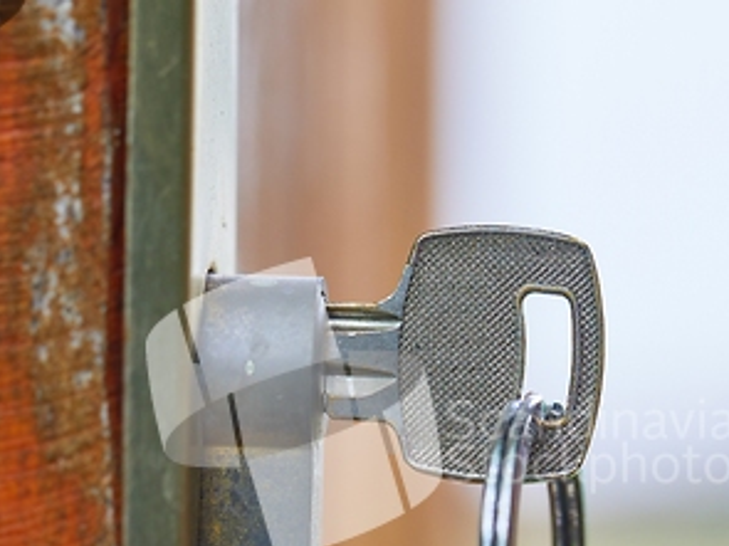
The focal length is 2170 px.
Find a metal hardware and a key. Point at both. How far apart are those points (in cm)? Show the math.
Metal hardware: at (270, 463), depth ≈ 20.0 cm
Key: at (468, 349), depth ≈ 21.1 cm
Gap across the image ≈ 2.1 cm
Depth gap = 21.1 − 20.0 = 1.1 cm
Total distance = √(gap across the image² + depth gap²) = √(2.1² + 1.1²) = 2.4 cm
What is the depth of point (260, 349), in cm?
19.8
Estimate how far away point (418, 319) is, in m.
0.212
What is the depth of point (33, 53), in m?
0.181
